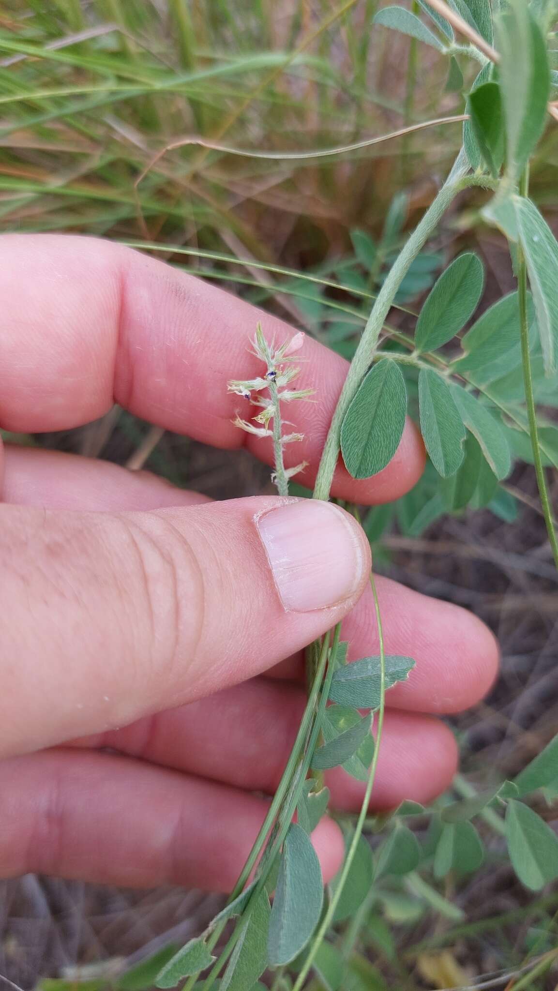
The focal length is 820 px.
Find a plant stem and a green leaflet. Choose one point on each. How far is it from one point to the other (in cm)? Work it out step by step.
Plant stem: at (379, 323), depth ≈ 13.0 cm
Green leaflet: at (294, 898), depth ≈ 10.9 cm
Difference in the image plane ≈ 8.2 cm
Depth difference = 13.0 - 10.9 = 2.1 cm
Straight-line distance = √(difference in the image plane² + depth difference²) = √(8.2² + 2.1²) = 8.5 cm
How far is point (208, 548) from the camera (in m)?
0.127
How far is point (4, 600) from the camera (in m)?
0.107
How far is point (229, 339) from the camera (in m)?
0.165
